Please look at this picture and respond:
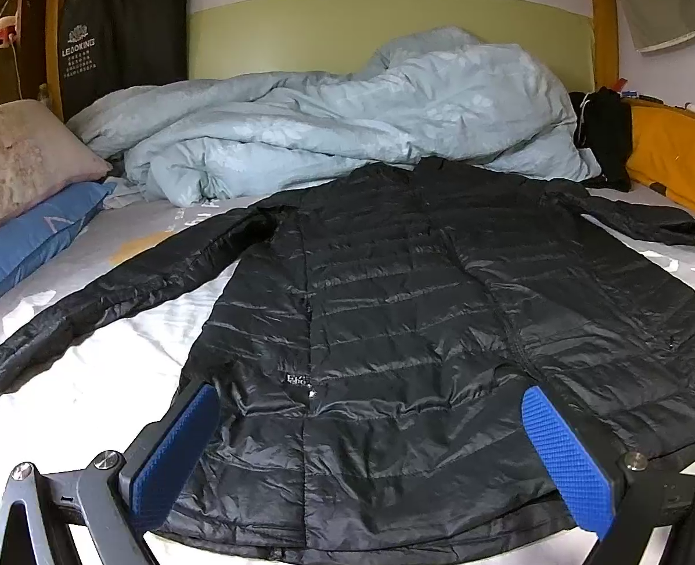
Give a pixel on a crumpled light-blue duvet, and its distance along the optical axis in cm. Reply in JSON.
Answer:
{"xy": [348, 123], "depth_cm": 70.8}

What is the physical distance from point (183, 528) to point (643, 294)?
465 mm

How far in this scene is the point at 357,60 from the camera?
36.41 inches

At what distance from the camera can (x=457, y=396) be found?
23.1cm

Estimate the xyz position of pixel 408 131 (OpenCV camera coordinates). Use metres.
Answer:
(0.123, -0.311, 0.683)

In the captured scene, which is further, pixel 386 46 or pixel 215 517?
pixel 386 46

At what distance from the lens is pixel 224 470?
18.9 cm

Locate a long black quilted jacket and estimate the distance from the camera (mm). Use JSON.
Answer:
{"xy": [429, 334], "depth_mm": 291}

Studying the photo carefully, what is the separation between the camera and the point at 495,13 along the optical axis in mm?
846

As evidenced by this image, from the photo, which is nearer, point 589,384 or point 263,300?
point 589,384

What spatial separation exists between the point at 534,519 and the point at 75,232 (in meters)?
0.92

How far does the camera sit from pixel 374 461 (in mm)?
197

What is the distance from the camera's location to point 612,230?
1.518ft

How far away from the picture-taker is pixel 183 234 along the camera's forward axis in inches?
20.11

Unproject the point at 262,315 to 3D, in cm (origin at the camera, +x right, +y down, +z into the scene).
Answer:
(-8.3, 3.2, 34.2)

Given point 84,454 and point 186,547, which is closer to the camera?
point 186,547

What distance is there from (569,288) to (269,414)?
0.30 metres

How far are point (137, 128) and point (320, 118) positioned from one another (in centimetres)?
45.3

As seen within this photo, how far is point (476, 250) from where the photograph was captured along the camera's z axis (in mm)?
401
